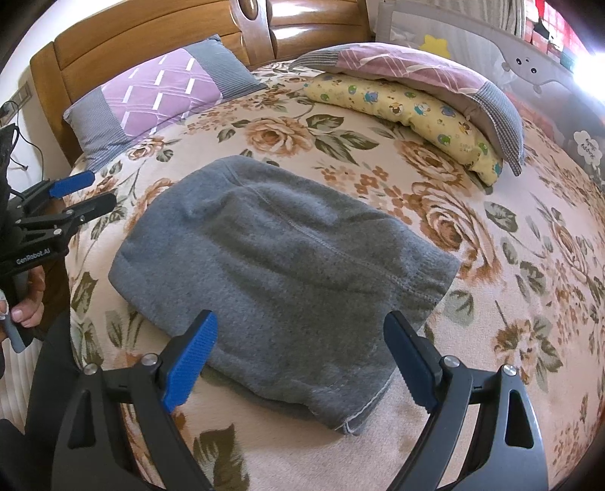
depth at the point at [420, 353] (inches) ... 3.0
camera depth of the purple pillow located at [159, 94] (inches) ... 18.4
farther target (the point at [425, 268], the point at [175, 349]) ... point at [425, 268]
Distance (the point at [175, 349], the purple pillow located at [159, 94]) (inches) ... 28.3
